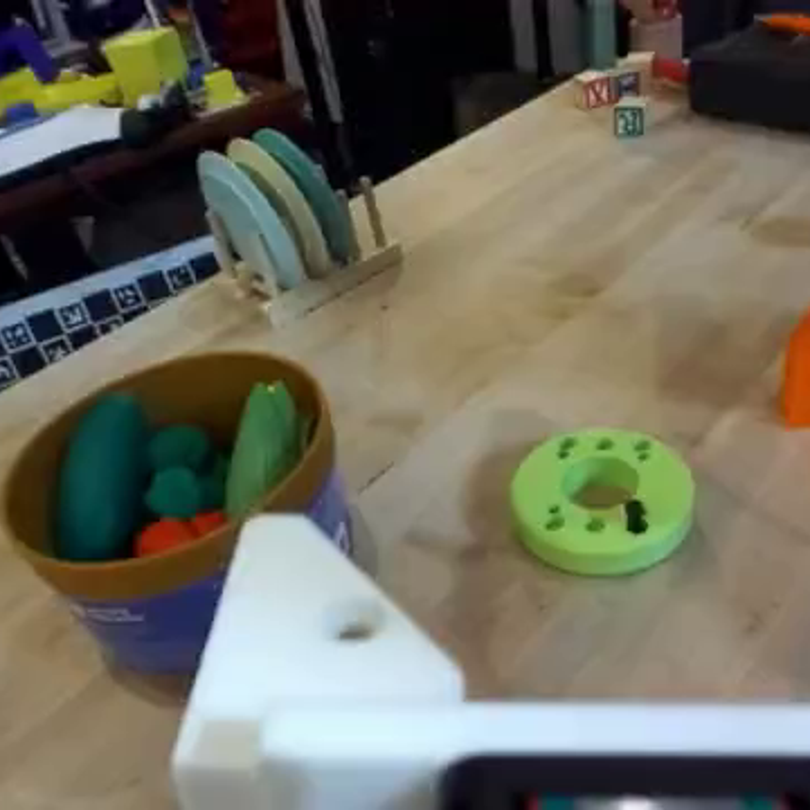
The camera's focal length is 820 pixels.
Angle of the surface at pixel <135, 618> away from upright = 4°
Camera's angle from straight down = 55°
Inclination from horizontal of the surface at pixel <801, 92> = 88°
